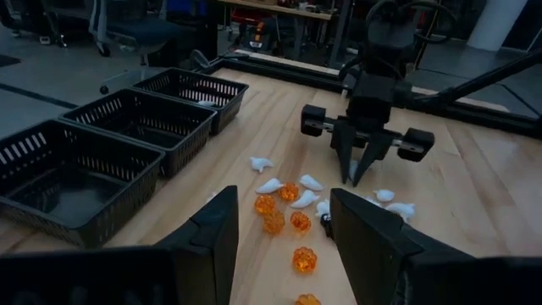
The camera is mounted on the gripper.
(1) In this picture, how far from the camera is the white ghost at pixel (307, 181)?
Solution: about 34.8 cm
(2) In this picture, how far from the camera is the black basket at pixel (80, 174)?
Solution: about 31.4 cm
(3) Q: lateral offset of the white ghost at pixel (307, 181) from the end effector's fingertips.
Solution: 3.3 cm right
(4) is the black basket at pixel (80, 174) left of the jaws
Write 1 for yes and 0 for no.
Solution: 1
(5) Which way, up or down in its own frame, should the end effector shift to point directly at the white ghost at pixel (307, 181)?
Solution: down
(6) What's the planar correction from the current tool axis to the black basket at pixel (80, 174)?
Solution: 23.4 cm left; 7.4 cm down
